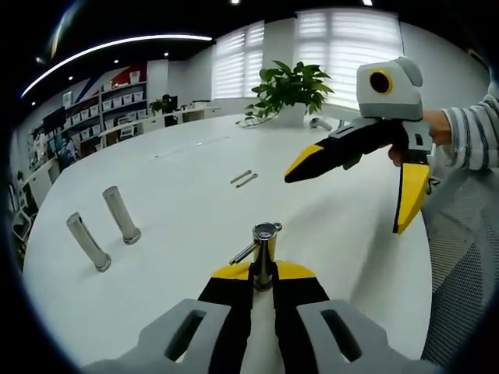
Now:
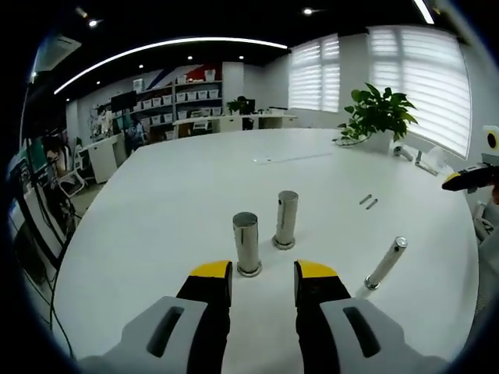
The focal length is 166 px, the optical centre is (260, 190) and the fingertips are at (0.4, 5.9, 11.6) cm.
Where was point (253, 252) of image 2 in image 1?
[92, 247]
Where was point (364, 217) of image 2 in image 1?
[233, 196]
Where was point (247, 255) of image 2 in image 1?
[90, 252]
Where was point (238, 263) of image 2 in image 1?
[93, 260]
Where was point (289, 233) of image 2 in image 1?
[128, 226]
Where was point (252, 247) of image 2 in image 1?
[88, 243]
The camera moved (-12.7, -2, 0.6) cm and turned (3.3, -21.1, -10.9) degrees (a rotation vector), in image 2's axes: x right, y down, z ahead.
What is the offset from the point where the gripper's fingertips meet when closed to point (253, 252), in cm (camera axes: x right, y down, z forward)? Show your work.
Same point in image 1: (92, 247)
Lens distortion: too large to triangulate
Depth: about 13.7 cm
Right of the camera: about -0.6 cm
Down from the camera: about 5.3 cm
From the fingertips = (right, down, depth) - fingertips = (-0.6, 5.3, 13.7) - (0.4, 5.9, 11.6) = (-1.0, -0.6, 2.1) cm
Between the fingers? no
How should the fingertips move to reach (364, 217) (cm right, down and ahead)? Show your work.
Same point in image 1: (233, 196)
Lens distortion: too large to triangulate
Depth: about 22.6 cm
Right of the camera: about 16.6 cm
Down from the camera: about 4.4 cm
From the fingertips = (right, down, depth) - fingertips = (16.6, 4.4, 22.6) - (0.4, 5.9, 11.6) = (16.2, -1.5, 11.0) cm
Between the fingers? no
